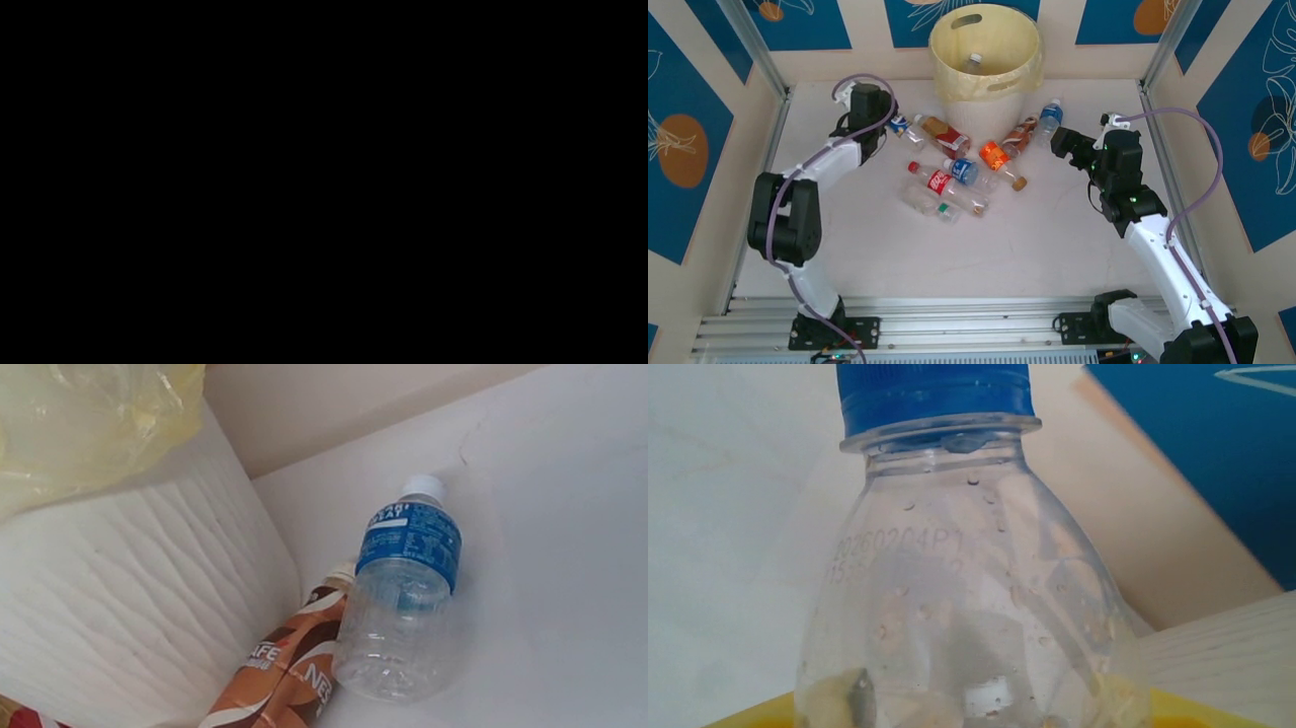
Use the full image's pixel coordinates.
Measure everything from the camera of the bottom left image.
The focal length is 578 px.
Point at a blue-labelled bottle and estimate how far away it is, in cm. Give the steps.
Location: (404, 583)
Endpoints: (355, 576), (451, 597)
Span in pixels = √((451 - 355)² + (597 - 576)²) = 98 px
Actual span ≈ 6.1 cm
Distance = focal length × actual span / span in pixels = 578 × 6.1 / 98 = 36.0 cm
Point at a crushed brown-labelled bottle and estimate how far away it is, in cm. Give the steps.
Location: (277, 695)
Endpoints: (257, 647), (328, 697)
Span in pixels = √((328 - 257)² + (697 - 647)²) = 87 px
Actual span ≈ 5.5 cm
Distance = focal length × actual span / span in pixels = 578 × 5.5 / 87 = 36.5 cm
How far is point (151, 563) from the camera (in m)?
0.30
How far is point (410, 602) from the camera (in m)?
0.35
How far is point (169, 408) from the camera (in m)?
0.24
